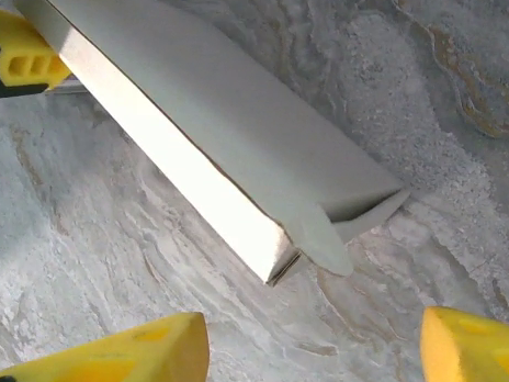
[request] For the paper box at (210, 124), give the up-or-down offset from the gripper's boresight in the wrist image. I need it in meters. Answer in a sentence.
[reply] The vertical component of the paper box at (210, 124)'s offset from the gripper axis, in the wrist image, is 0.017m up.
[request] If we only count the gripper's forward direction, how far is the paper box at (210, 124) from the fingertips? I need it in meters. Answer in a sentence.
[reply] The remaining forward travel before the fingers are even with the paper box at (210, 124) is 0.088m.
[request] How far left or right of the fingertips is the paper box at (210, 124)? I need it in meters. Answer in a sentence.
[reply] Taken left-right from the claw, the paper box at (210, 124) is located 0.039m to the left.
